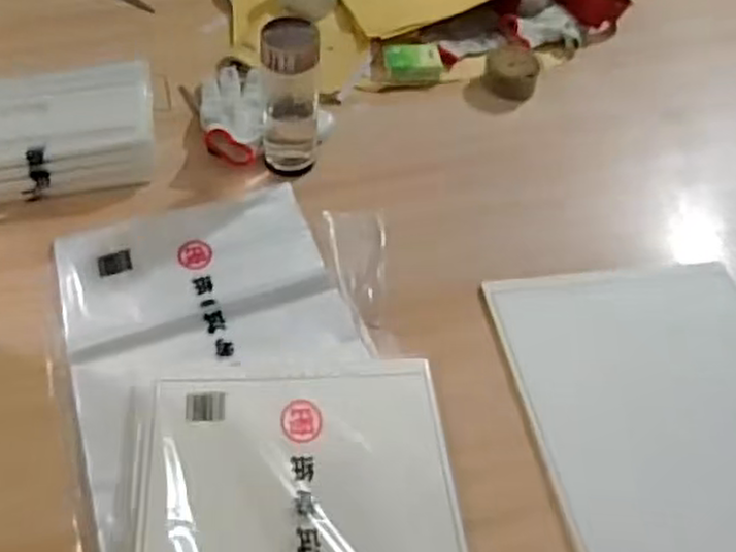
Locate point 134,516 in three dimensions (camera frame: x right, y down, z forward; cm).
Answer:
(-19.6, 19.5, 61.8)

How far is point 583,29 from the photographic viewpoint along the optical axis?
1.093m

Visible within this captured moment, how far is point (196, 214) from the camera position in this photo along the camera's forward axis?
2.758ft

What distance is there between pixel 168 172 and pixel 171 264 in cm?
14.6

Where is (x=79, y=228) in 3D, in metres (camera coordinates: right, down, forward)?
(-0.336, -0.056, 0.815)

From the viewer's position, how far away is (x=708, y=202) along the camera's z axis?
935 millimetres

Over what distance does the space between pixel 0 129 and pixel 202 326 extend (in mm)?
356

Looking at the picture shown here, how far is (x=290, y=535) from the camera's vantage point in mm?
627

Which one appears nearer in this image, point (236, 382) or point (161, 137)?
point (236, 382)

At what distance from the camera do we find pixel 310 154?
2.939ft

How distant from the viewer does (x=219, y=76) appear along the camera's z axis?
981 millimetres

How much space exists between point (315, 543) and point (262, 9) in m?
0.771

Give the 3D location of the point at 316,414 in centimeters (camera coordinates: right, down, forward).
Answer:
(-5.1, 12.2, 69.5)

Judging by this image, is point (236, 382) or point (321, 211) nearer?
point (236, 382)

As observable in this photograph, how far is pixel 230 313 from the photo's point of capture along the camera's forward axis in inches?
29.96

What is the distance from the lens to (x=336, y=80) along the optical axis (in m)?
1.005

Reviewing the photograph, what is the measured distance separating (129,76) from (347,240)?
13.21 inches

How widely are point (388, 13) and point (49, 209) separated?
1.933ft

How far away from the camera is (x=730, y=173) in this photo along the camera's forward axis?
944 mm

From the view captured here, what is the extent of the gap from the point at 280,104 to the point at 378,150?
15.6 centimetres
